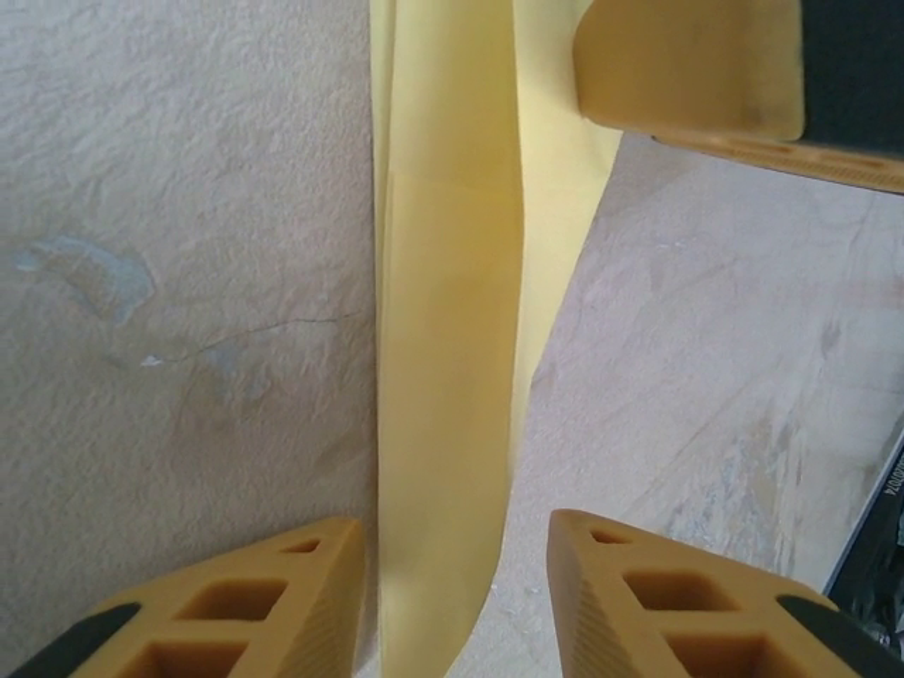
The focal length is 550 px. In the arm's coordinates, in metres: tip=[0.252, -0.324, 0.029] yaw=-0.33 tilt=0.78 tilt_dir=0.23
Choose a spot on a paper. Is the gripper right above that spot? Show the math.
Paper: pixel (490, 170)
Where the gripper would land: (412, 516)
Gap right in the image ≈ 0.012 m
Gap up in the image ≈ 0.063 m
Image right, in the arm's axes = (cos(yaw), sin(yaw)) = (cos(-0.33), sin(-0.33)) = (0.946, -0.324)
Image up, in the arm's axes = (-sin(yaw), cos(yaw)) = (0.324, 0.946)
Move = gap right × image right + gap up × image up = 0.012 × (0.946, -0.324) + 0.063 × (0.324, 0.946) = (0.032, 0.056) m
Goal = tip + move = (0.252, -0.324) + (0.032, 0.056) = (0.284, -0.268) m
Distance to move = √(0.032² + 0.056²) = 0.064 m
Lined up (within 0.02 m)? 0.064 ≥ 0.02, so no
